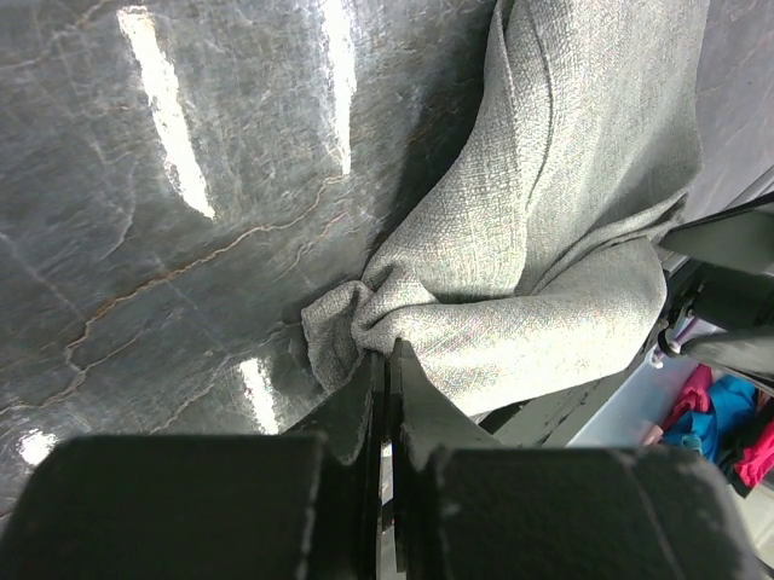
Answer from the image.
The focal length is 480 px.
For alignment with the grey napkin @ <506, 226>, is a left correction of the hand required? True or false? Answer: false
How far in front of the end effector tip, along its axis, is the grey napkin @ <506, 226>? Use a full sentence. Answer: The approach depth from the fingertips to the grey napkin @ <506, 226> is about 0.029 m.
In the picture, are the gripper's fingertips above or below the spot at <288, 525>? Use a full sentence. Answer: The gripper's fingertips appear above the spot at <288, 525> in the picture.
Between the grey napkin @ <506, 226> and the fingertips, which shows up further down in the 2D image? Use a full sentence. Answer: In the 2D image, the fingertips appear further down.
